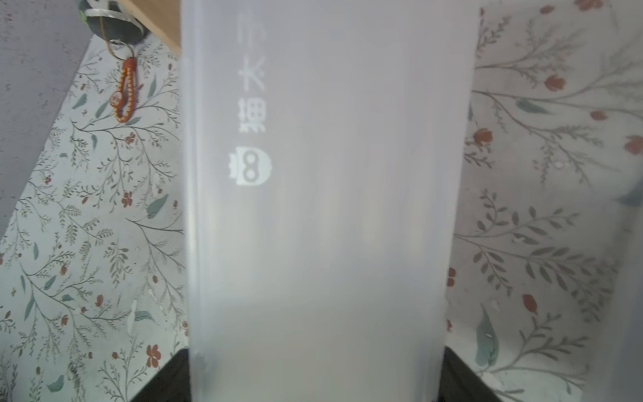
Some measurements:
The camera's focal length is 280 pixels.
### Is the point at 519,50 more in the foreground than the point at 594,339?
No.

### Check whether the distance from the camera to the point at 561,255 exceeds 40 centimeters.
No.

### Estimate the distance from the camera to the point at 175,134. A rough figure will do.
31 centimeters.

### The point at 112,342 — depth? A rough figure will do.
27 centimeters.

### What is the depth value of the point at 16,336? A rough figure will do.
32 centimeters.

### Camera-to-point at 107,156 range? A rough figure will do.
35 centimeters.

